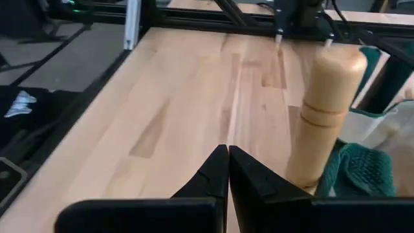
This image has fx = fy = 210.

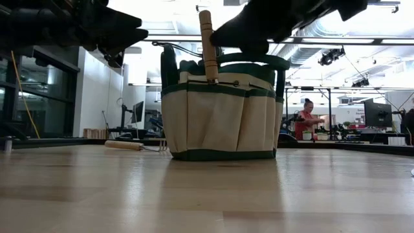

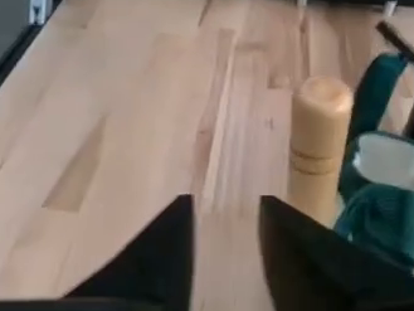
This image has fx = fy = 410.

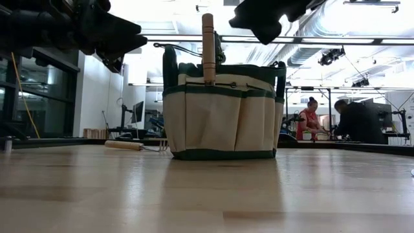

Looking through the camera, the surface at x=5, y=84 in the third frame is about 16.3in away.
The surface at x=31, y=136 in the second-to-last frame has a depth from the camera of 14.6in.
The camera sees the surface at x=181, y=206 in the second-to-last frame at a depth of 3.8in.
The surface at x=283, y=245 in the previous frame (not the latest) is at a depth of 3.3in.
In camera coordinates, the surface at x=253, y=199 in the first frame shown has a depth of 2.6in.
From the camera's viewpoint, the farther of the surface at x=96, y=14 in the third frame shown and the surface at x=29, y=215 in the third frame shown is the surface at x=96, y=14 in the third frame shown.
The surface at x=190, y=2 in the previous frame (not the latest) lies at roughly 20.3in from the camera.
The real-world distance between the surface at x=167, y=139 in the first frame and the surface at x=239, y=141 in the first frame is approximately 4.0in.
